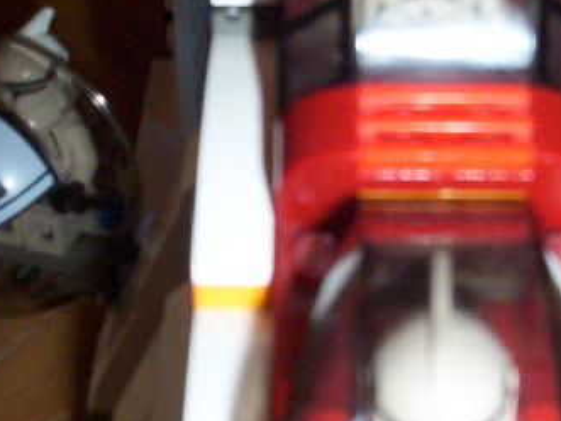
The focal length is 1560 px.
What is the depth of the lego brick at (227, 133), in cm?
16.4
